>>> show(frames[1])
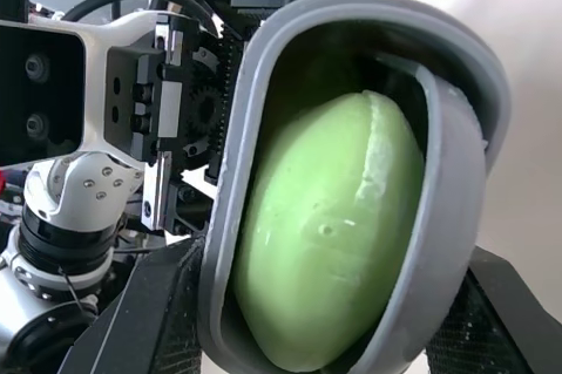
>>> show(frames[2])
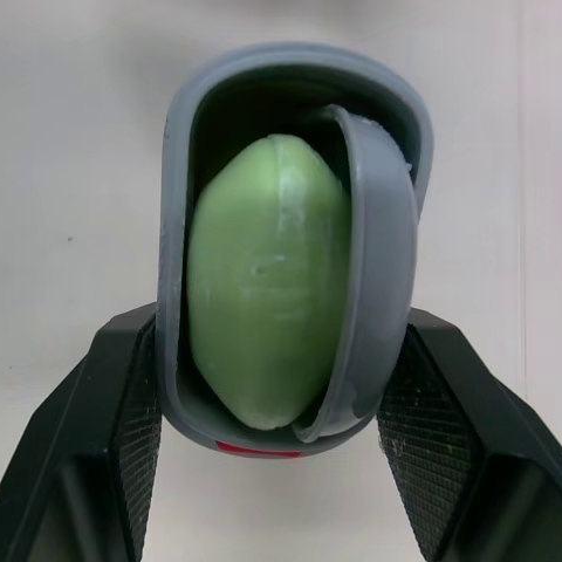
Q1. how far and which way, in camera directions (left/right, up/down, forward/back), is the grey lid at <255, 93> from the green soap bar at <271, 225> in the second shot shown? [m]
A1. left 0.001, up 0.021 and forward 0.009

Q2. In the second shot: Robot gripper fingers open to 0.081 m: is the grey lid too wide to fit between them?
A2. No.

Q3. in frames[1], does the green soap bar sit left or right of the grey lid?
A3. left

